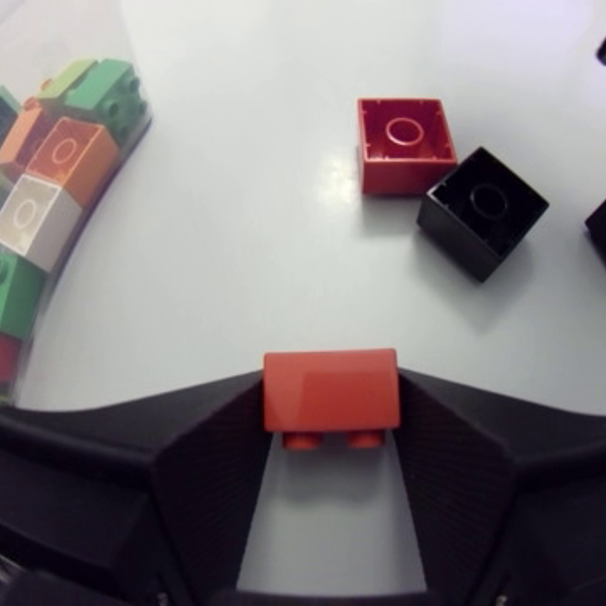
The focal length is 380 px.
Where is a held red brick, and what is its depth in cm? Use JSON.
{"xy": [329, 391], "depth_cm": 8.5}
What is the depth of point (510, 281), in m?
0.12
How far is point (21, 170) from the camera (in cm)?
9.5
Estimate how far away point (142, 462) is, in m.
0.04
